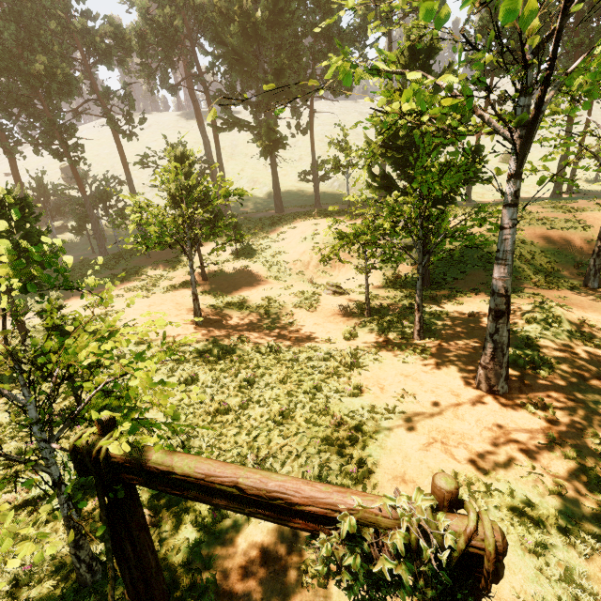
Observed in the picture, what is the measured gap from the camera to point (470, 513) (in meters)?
2.02

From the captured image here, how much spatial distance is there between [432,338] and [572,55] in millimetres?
44275

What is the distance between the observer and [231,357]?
11.9 meters

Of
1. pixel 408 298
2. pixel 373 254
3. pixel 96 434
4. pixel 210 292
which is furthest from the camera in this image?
pixel 210 292

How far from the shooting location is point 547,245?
821 inches

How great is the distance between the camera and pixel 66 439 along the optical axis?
7711 millimetres

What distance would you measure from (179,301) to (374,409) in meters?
13.9

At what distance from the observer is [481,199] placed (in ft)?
128

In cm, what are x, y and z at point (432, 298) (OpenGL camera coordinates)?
(769, 14, -1752)

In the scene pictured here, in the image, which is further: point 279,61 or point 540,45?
point 279,61

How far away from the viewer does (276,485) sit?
7.96 feet

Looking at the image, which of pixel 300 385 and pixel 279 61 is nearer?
pixel 300 385

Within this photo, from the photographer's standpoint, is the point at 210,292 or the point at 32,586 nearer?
the point at 32,586

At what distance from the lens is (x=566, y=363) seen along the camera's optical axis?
9.95 metres

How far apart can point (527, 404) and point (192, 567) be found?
8.74 meters

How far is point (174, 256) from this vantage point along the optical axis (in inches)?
1081

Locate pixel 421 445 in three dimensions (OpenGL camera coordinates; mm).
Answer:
(2838, -3412, -7066)

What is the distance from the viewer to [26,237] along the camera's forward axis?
10.9 meters

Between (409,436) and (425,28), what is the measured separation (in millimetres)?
11902

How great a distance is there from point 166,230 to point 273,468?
949 centimetres

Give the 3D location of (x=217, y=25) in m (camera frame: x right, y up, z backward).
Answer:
(-7.93, 26.19, -28.66)

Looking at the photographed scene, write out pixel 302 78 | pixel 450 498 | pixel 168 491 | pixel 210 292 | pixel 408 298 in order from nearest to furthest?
pixel 450 498, pixel 168 491, pixel 408 298, pixel 210 292, pixel 302 78

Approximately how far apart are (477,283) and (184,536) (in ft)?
62.3
